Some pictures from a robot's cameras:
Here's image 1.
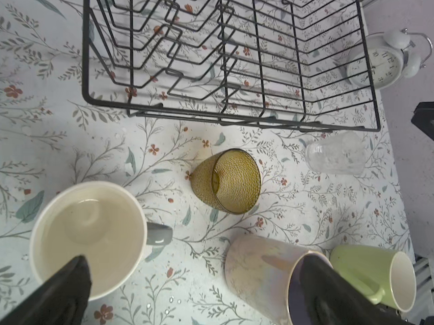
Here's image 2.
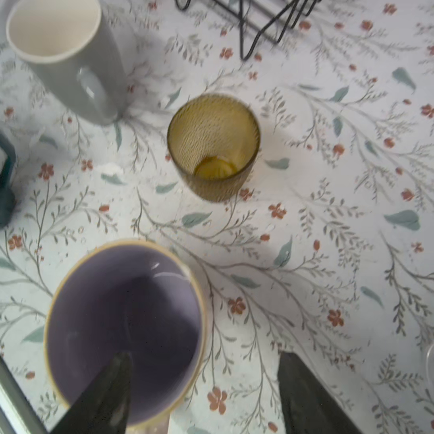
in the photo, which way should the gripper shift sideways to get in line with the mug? left
